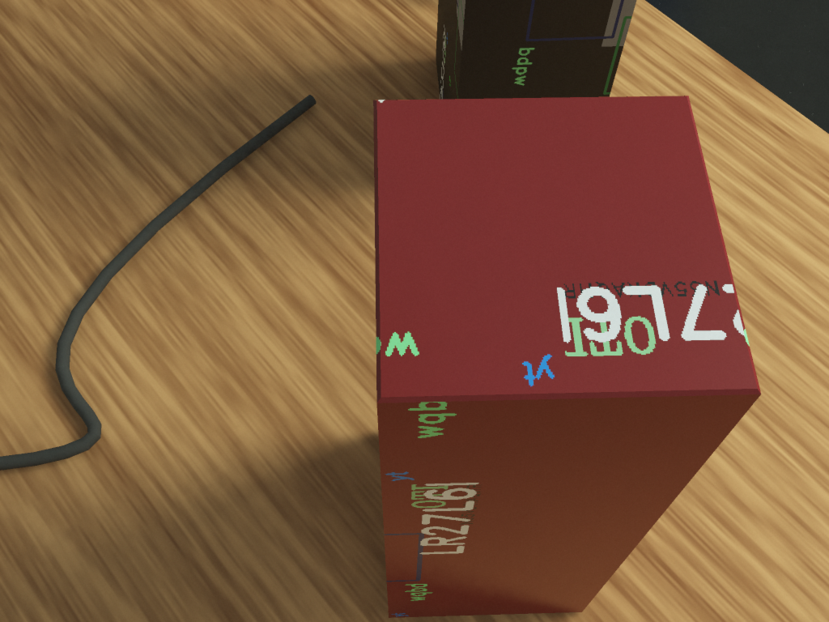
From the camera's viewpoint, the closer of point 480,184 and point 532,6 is point 480,184.
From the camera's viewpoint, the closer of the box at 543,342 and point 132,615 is the box at 543,342.
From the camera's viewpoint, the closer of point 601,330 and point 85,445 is point 601,330.
